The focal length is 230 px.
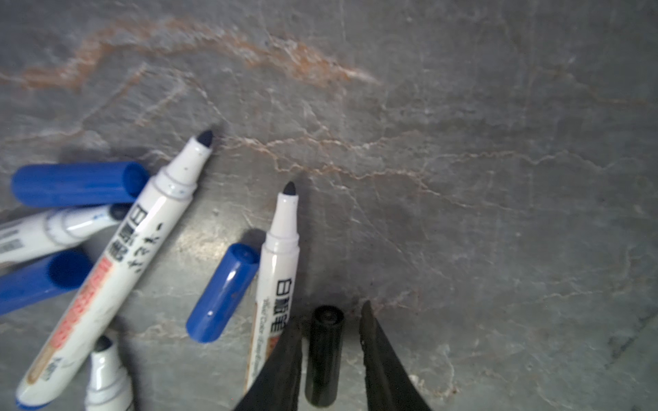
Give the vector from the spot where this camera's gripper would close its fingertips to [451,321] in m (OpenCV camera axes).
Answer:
(0.053, 0.000, 0.007)

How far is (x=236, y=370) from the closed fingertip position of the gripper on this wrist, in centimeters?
4.8

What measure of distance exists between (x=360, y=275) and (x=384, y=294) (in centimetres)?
1.3

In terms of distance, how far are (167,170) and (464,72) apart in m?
0.107

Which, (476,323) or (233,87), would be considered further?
(476,323)

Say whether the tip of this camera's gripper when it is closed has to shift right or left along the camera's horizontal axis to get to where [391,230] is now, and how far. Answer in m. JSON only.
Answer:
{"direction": "right", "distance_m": 0.025}

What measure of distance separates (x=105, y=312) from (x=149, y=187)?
1.93 inches

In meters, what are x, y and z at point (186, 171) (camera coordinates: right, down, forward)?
(-0.049, -0.008, 0.077)

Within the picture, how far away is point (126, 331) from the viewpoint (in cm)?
9.8

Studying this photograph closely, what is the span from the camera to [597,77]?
3.31 inches

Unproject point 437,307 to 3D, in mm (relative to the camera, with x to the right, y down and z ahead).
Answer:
(45, 44, 100)

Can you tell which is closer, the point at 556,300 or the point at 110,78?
the point at 110,78

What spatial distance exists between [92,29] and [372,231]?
11.7cm

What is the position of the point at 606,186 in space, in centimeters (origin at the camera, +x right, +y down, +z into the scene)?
(10.9, -0.4, 9.2)

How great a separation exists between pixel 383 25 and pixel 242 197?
0.251ft

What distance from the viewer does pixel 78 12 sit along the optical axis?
0.076 meters

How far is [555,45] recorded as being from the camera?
8.2 cm

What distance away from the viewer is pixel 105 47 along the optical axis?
3.08 inches

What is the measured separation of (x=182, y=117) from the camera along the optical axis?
0.083 m

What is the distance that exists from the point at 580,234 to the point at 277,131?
0.128 meters

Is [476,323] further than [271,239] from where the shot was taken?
Yes

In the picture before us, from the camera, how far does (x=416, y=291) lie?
0.098 m

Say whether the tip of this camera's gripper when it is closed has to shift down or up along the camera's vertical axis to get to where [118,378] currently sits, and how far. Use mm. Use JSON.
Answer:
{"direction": "down", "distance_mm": 18}

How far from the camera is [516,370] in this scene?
107mm

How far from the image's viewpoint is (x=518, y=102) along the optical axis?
8.5 centimetres
